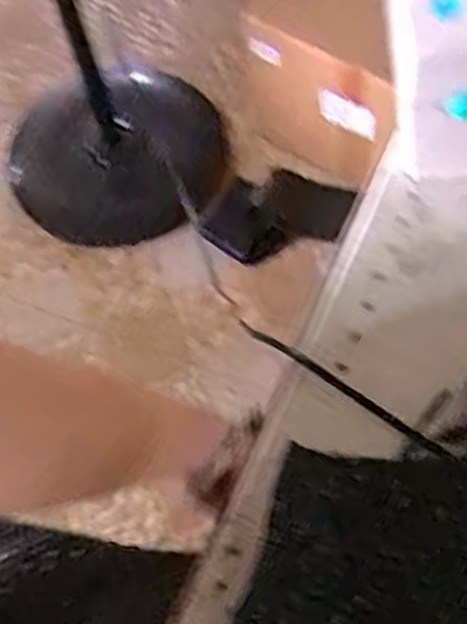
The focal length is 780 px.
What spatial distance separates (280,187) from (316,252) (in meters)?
0.251

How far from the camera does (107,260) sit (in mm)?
1551

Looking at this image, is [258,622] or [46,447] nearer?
[258,622]

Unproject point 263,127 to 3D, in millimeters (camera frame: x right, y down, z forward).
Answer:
(69, -378, 1688)

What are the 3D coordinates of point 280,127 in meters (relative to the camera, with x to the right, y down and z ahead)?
(0.100, -0.370, 1.646)

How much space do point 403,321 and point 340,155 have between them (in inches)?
40.71

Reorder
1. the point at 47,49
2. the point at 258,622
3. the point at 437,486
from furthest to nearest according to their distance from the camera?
the point at 47,49 → the point at 437,486 → the point at 258,622

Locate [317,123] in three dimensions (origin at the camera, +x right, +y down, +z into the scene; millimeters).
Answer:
(165, -355, 1540)

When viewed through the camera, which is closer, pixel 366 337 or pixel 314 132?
pixel 366 337

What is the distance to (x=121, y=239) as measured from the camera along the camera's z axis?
1593mm

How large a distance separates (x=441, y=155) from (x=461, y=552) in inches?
10.97

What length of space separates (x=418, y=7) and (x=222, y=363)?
3.332ft

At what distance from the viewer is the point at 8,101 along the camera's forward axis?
5.800 feet

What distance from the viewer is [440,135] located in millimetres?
530

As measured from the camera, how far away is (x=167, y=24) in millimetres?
1914

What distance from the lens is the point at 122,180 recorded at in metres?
1.647

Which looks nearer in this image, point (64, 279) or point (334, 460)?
point (334, 460)

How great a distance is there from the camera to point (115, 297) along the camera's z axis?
1.556 m

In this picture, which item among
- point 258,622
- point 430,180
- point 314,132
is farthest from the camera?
point 314,132

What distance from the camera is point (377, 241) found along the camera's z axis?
1.898 ft

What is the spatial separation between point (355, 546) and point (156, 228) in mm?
1227

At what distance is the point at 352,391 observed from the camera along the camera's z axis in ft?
1.660

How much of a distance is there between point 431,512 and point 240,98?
1412 mm
